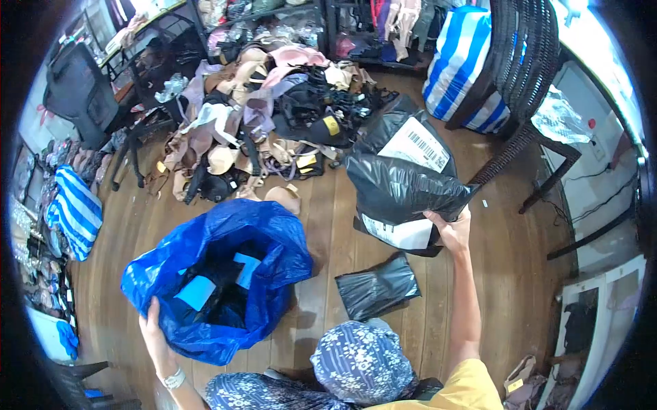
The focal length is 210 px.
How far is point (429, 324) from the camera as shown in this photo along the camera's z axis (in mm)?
542

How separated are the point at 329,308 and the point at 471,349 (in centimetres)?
43.7

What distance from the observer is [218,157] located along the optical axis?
2.399 ft

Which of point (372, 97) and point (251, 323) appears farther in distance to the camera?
point (372, 97)

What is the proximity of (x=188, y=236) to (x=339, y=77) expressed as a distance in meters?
0.87

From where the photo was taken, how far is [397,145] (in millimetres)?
319

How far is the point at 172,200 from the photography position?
2.527 feet

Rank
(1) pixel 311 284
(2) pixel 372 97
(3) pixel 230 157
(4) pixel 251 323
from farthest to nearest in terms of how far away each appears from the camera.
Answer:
(2) pixel 372 97 > (3) pixel 230 157 > (1) pixel 311 284 > (4) pixel 251 323

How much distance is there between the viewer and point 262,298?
496 mm

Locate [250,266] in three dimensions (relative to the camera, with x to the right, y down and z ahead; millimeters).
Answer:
(-248, 185, 586)

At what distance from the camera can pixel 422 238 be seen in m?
0.42

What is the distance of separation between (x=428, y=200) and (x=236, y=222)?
41.8 centimetres

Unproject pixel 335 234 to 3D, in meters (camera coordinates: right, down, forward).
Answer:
(0.011, 0.094, 0.690)

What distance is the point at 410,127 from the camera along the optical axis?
0.29m

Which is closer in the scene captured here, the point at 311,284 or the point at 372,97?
the point at 311,284

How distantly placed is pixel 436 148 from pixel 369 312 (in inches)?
18.62

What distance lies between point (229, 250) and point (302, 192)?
13.16 inches

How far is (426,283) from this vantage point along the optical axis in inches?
23.87

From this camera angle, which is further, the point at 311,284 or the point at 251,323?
the point at 311,284

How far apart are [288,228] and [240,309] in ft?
0.91

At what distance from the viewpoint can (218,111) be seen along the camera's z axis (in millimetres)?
668

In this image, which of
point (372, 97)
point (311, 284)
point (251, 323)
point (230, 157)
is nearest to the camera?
point (251, 323)

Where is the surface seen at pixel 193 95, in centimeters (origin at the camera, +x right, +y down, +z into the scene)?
(-68.2, -54.1, 75.8)
